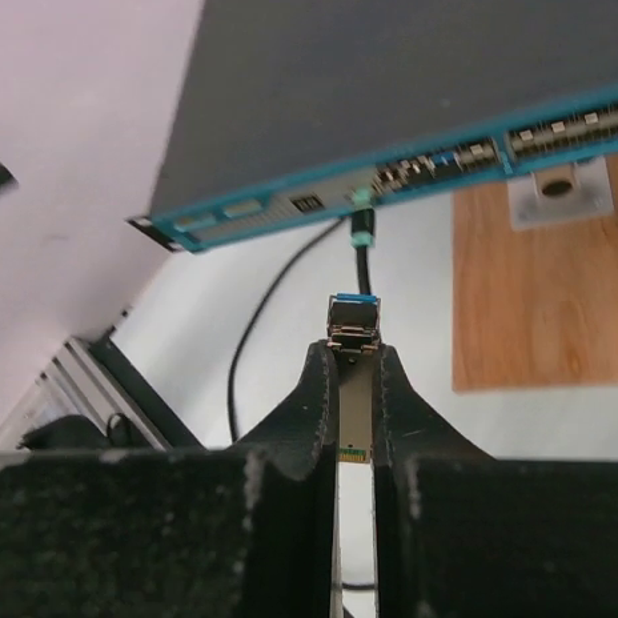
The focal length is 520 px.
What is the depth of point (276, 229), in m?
0.326
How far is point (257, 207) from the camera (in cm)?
30.2
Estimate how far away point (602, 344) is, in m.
0.465
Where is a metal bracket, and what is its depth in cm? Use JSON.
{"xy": [565, 192], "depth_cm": 51.4}
